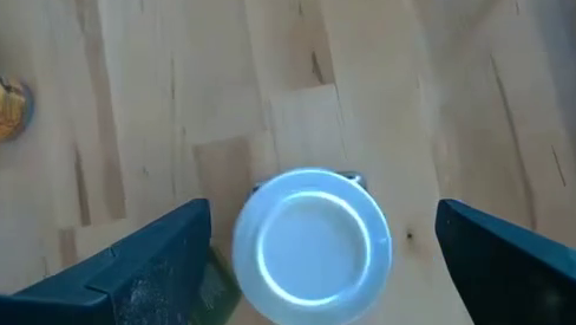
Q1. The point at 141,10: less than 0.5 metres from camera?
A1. Yes

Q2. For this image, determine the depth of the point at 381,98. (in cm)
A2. 21.4 centimetres from the camera.

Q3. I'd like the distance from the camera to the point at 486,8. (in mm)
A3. Somewhere near 213 millimetres.

